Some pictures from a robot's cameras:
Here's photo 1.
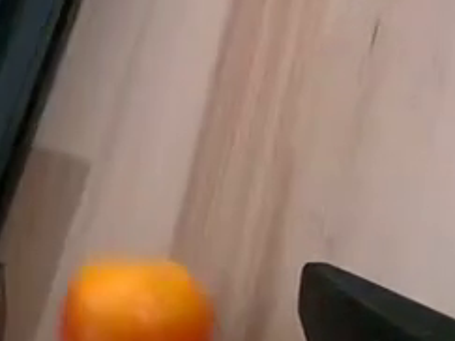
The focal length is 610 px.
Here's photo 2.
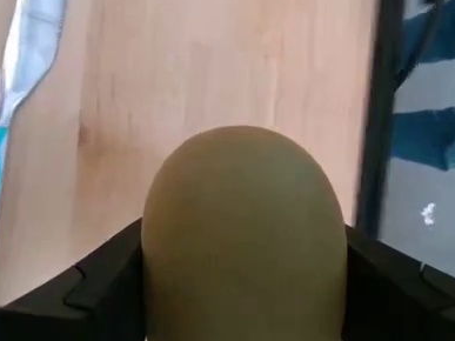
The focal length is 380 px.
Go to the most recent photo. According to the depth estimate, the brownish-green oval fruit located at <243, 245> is 7.5cm from the camera.
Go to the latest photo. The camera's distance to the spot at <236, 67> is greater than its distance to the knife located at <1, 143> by 4.0cm.
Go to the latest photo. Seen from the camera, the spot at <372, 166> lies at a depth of 21.8cm.
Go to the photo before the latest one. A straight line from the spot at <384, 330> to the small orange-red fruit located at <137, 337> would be 4.3cm long.
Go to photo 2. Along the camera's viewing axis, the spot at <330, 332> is 8.2cm out.
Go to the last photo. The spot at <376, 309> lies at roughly 7.7cm from the camera.
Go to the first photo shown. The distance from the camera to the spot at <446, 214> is 14.8cm.
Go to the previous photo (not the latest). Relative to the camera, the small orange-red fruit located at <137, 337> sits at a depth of 10.7cm.
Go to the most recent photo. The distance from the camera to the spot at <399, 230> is 127.2cm.
